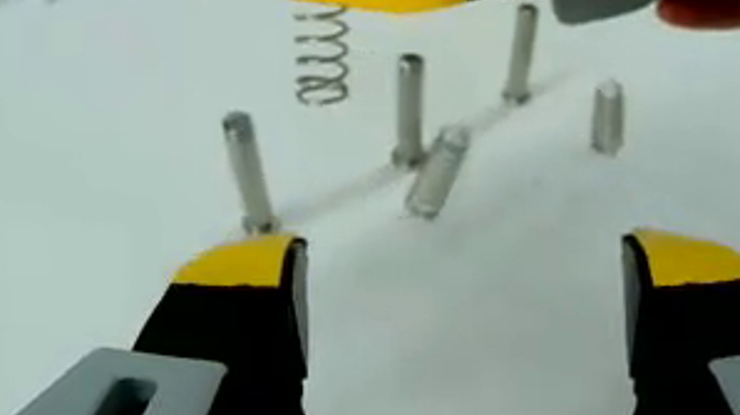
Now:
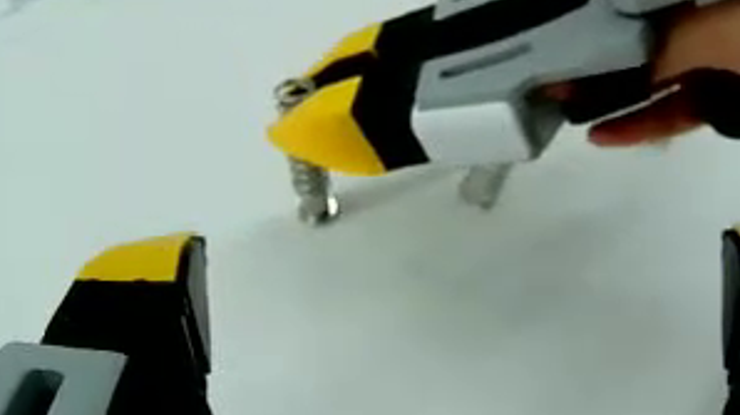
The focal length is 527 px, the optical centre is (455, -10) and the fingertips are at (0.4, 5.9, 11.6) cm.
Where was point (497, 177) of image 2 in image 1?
[444, 183]
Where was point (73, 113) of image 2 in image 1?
[28, 123]
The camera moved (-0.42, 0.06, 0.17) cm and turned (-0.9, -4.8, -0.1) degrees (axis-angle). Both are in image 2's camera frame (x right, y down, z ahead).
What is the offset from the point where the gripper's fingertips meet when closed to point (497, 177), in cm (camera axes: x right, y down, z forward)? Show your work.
Same point in image 1: (444, 183)
Lens distortion: small
Corrected for the turn = (444, 183) rotated by (0.9, 4.8, 0.1) degrees = (488, 174)
Shift in x = 488 − 497 = -9 px, too small to triangulate
Estimated depth ≈ 22.6 cm
Right of the camera ≈ 1.9 cm
Down from the camera ≈ 8.4 cm
Offset = (right, down, depth) − fingertips = (1.9, 8.4, 22.6) − (0.4, 5.9, 11.6) = (1.5, 2.5, 11.0) cm
Is that point where the fingertips would close? no
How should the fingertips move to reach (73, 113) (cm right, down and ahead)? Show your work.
Same point in image 1: (28, 123)
Lens distortion: too large to triangulate
Estimated depth ≈ 24.6 cm
Right of the camera ≈ -22.7 cm
Down from the camera ≈ 7.3 cm
Offset = (right, down, depth) − fingertips = (-22.7, 7.3, 24.6) − (0.4, 5.9, 11.6) = (-23.1, 1.4, 13.0) cm
Is that point where the fingertips would close? no
